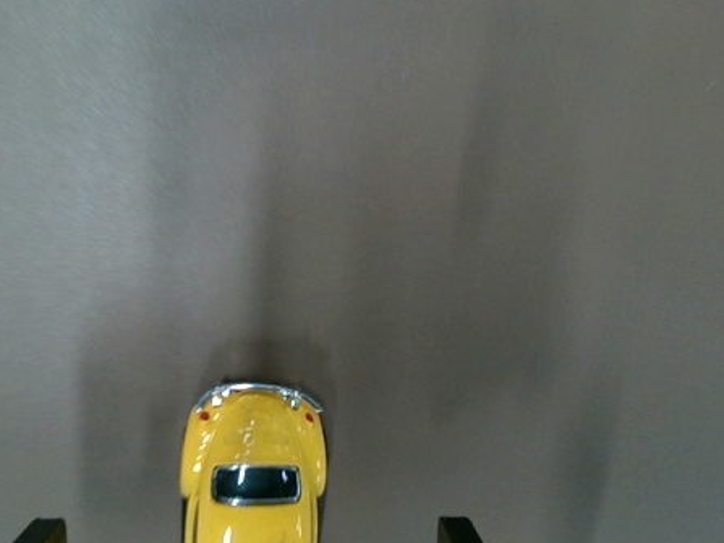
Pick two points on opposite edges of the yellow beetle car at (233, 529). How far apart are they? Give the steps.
Physical size ~ 3.9 cm
Edge pixels: (183, 528), (317, 532)
Size in pixels = sqrt((317 - 183)**2 + (532 - 528)**2) = 134 px
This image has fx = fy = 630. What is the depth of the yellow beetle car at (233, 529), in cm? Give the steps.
Distance from the camera = focal length * physical size / size in pixels = 630 * 3.9 / 134 = 18.3 cm
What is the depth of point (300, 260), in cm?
20.5
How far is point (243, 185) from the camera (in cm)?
19.8
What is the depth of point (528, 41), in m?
0.197
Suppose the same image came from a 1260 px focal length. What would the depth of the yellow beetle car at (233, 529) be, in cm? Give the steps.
Distance from the camera = focal length * physical size / size in pixels = 1260 * 3.9 / 134 = 36.7 cm
